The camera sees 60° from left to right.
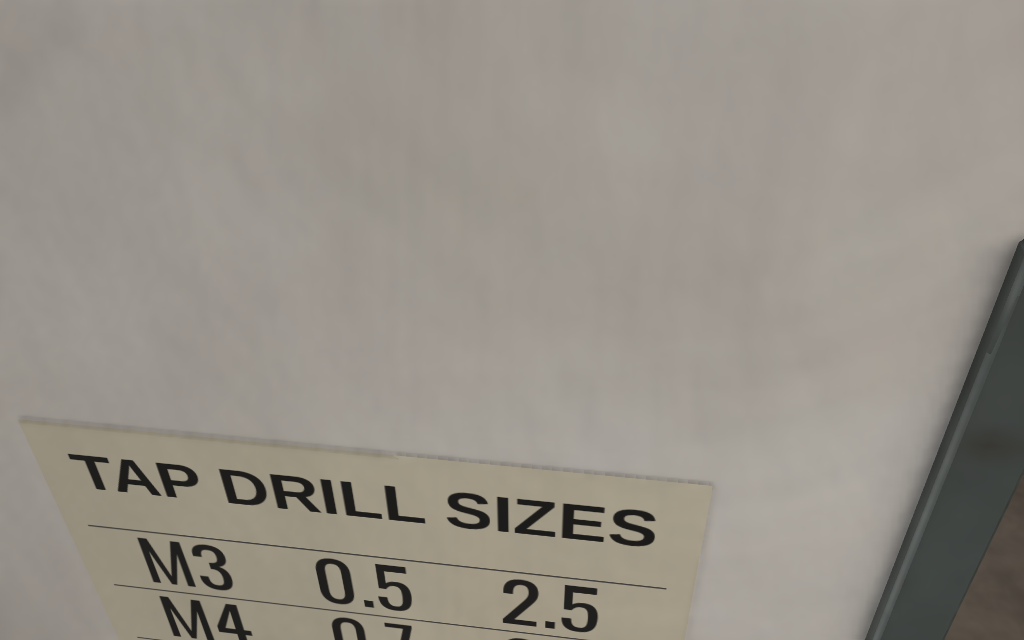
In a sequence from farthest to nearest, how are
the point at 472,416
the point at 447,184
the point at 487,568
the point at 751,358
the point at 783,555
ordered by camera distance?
the point at 487,568 → the point at 783,555 → the point at 472,416 → the point at 751,358 → the point at 447,184

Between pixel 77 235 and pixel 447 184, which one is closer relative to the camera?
pixel 447 184

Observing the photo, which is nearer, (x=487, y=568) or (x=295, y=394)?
(x=295, y=394)

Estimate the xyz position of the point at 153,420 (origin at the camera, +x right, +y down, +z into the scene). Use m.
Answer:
(-0.214, 0.060, 0.531)

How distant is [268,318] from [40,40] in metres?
0.17

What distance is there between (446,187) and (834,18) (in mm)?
177

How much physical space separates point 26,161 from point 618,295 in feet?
0.97

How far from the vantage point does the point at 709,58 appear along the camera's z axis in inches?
14.06

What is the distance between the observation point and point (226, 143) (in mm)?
411

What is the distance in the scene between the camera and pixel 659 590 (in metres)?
0.56

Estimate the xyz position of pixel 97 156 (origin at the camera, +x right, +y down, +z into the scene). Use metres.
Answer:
(-0.198, -0.078, 0.425)

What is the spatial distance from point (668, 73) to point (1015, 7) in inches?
5.05

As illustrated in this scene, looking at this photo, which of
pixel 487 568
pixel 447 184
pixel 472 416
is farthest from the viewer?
pixel 487 568

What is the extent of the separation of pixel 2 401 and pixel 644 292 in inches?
15.54

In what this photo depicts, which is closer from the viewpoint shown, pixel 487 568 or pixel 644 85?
pixel 644 85

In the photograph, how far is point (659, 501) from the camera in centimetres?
51.0

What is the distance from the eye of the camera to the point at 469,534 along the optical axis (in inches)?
21.68

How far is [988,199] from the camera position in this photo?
1.233ft

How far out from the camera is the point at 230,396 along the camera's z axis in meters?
0.51

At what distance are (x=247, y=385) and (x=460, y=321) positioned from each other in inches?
5.41

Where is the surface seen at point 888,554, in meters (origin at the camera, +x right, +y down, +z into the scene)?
(0.217, 0.135, 0.511)

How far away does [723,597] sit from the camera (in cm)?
55.5

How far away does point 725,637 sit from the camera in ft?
1.90
